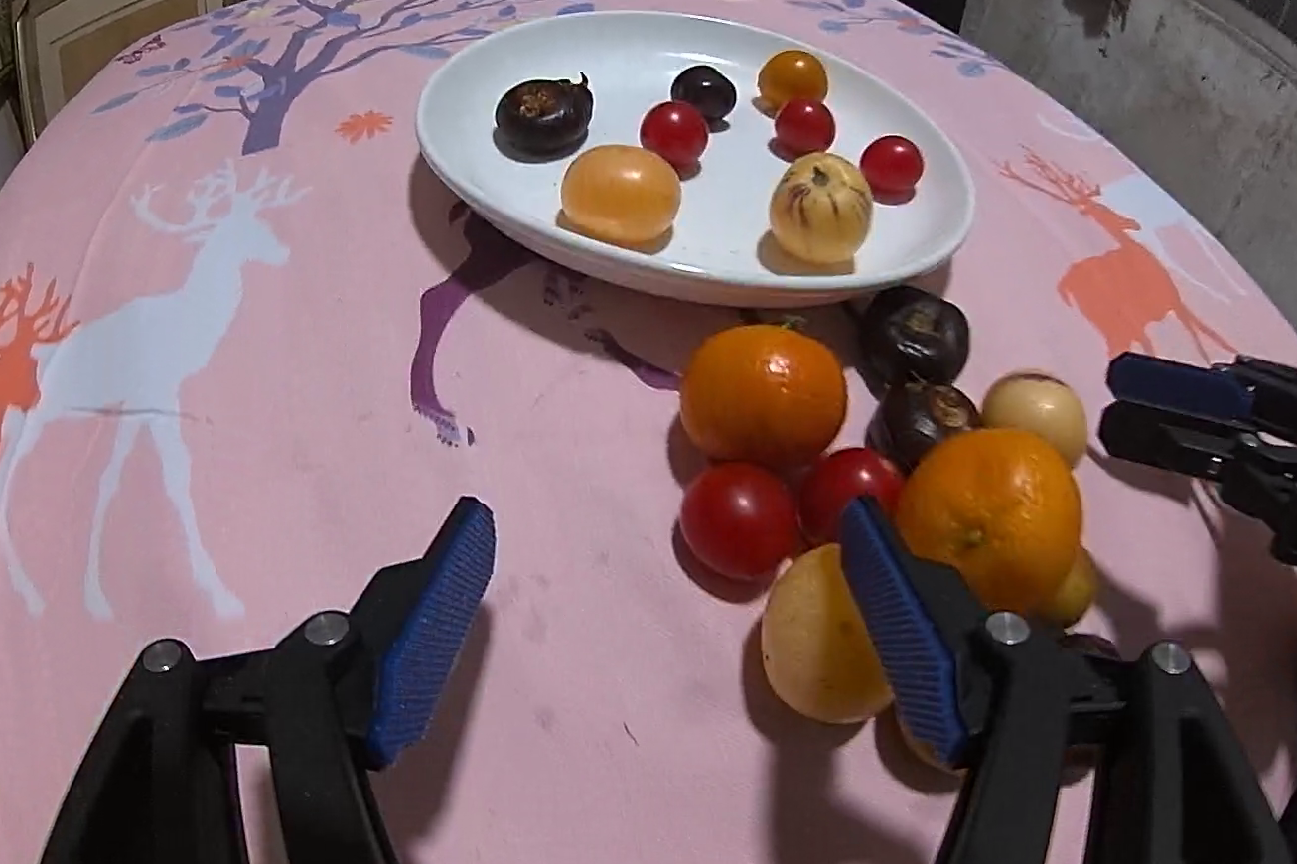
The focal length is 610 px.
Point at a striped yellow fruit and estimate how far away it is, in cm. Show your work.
Pixel: (819, 213)
Edges: (775, 186), (868, 232)
Span in pixels = √((868 - 775)² + (232 - 186)²) = 104 px
True span ≈ 3.8 cm
Depth = focal length × true span / span in pixels = 610 × 3.8 / 104 = 22.3 cm
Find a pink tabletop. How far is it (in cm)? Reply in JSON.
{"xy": [277, 456], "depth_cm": 15.6}
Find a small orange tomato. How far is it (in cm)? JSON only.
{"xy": [792, 80], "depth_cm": 30.3}
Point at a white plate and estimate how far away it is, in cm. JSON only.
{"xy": [934, 217], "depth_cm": 25.2}
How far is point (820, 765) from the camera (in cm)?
12.0
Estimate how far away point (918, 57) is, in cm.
46.1
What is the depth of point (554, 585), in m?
0.147
